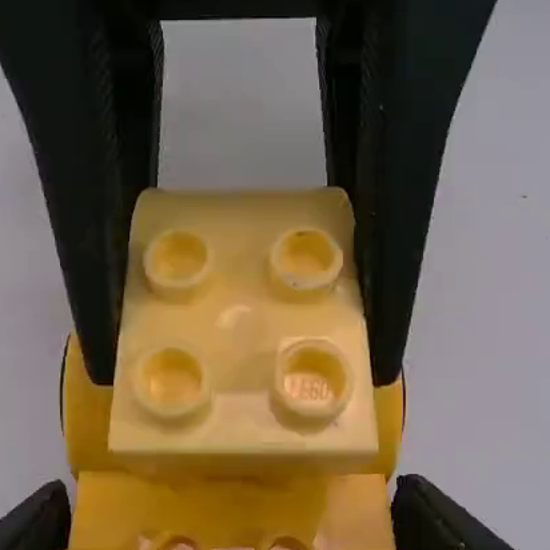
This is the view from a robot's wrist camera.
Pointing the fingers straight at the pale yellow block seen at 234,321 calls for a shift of 0 millimetres left and 40 millimetres up.
